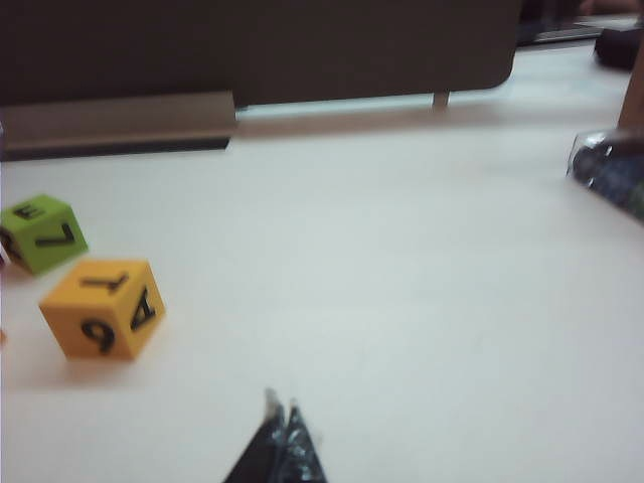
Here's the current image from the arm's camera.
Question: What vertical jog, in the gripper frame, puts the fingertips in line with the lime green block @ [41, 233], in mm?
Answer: Down: 120mm.

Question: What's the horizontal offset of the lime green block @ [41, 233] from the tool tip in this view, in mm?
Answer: Left: 243mm.

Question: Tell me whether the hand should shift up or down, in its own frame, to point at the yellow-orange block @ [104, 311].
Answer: Down.

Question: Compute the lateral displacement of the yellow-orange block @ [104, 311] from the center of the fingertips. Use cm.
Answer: Left: 13.3cm.

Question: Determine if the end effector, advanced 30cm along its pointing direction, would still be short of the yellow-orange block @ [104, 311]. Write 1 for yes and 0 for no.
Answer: 0

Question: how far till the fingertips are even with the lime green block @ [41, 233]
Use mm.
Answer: 272mm.

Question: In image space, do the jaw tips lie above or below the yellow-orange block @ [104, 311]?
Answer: Below.

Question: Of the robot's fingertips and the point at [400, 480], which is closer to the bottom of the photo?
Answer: The point at [400, 480].

